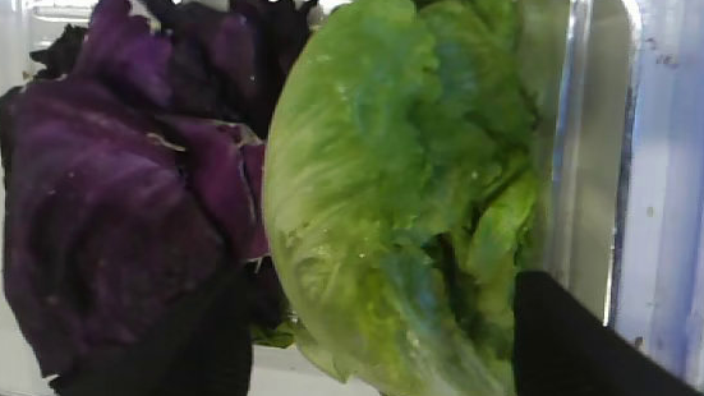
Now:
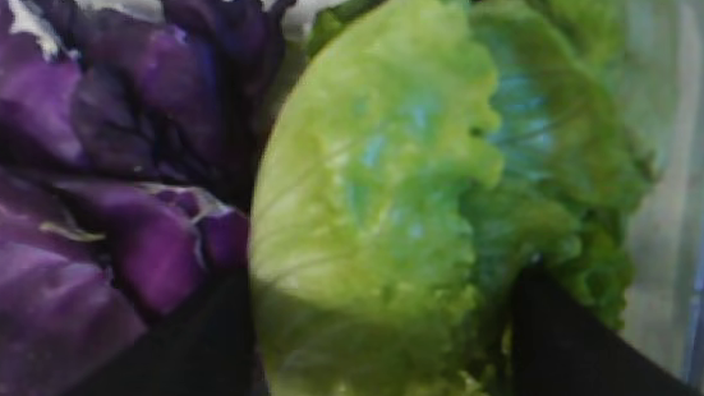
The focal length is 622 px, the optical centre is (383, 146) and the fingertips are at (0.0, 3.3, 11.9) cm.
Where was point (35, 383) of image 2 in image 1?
[126, 260]
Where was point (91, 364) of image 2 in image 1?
[166, 245]
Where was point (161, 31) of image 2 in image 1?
[230, 17]
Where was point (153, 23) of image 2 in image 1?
[225, 12]
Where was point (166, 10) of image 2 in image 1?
[232, 5]
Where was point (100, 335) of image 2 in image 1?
[173, 224]
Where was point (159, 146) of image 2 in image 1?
[222, 95]
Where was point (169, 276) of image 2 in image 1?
[221, 184]
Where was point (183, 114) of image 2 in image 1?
[239, 74]
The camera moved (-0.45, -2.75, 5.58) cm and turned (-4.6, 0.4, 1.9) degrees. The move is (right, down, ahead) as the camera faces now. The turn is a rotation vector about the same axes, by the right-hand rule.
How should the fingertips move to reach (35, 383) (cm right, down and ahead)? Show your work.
In image 1: (126, 260)
Lens distortion: small
Without the rotation = (126, 260) rotated by (4.6, -0.4, -1.9) degrees = (127, 218)
Parallax in y = 218 - 383 = -165 px
Pixels from centre = 218 - 146 = 72 px
Depth = (focal length * move down - pixels from centre * move ahead) / parallax = (622 * (-2.75) - 72 * 5.58) / (-165) = (-1710.5 - 401.76) / (-165) = -2112.26 / (-165) = 12.8 cm
Right of the camera = (x - centre x) * depth / focal length = (35 - 383) * 12.8 / 622 = -7.2 cm
Down from the camera = (y - centre y) * depth / focal length = (383 - 146) * 12.8 / 622 = 4.9 cm
Offset = (right, down, depth) - fingertips = (-7.2, 4.9, 12.8) - (0.0, 3.3, 11.9) = (-7.2, 1.6, 0.9) cm
Between the fingers? no
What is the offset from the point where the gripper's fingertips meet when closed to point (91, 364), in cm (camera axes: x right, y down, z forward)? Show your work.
In image 1: (166, 245)
Lens distortion: small
Without the rotation = (166, 245) rotated by (4.6, -0.4, -1.9) degrees = (166, 202)
Parallax in y = 202 - 364 = -162 px
Pixels from centre = 202 - 146 = 56 px
Depth = (focal length * move down - pixels from centre * move ahead) / parallax = (622 * (-2.75) - 56 * 5.58) / (-162) = (-1710.5 - 312.48) / (-162) = -2022.98 / (-162) = 12.5 cm
Right of the camera = (x - centre x) * depth / focal length = (91 - 383) * 12.5 / 622 = -5.9 cm
Down from the camera = (y - centre y) * depth / focal length = (364 - 146) * 12.5 / 622 = 4.4 cm
Offset = (right, down, depth) - fingertips = (-5.9, 4.4, 12.5) - (0.0, 3.3, 11.9) = (-5.9, 1.1, 0.6) cm
Between the fingers? no
